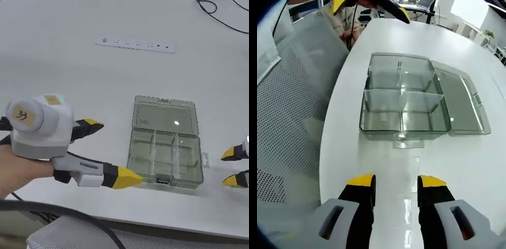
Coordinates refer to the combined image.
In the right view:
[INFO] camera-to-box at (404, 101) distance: 15.6 centimeters
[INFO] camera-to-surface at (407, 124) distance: 17.2 centimeters
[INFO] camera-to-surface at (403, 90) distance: 20.0 centimeters
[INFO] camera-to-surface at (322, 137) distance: 16.6 centimeters
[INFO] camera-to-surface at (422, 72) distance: 15.8 centimeters
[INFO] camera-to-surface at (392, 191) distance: 13.4 centimeters
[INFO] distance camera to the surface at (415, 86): 19.8 centimeters
